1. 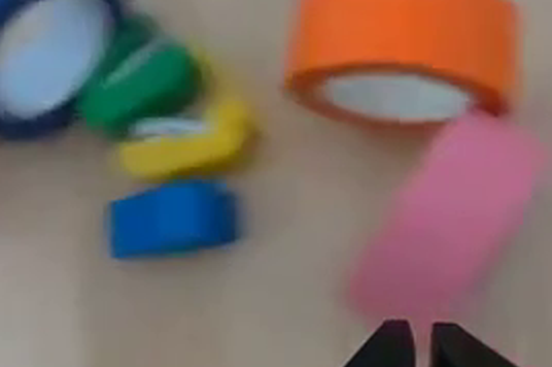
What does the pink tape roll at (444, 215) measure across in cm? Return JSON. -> {"estimate_cm": 2.6}
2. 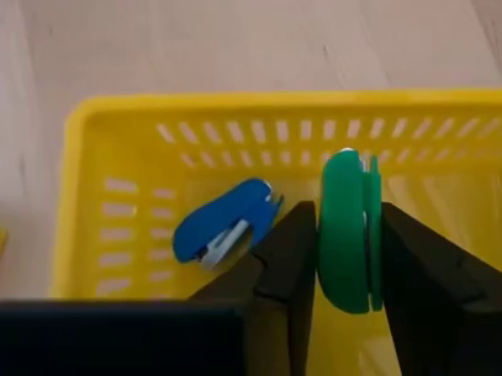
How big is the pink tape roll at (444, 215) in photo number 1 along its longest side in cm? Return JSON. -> {"estimate_cm": 5.5}
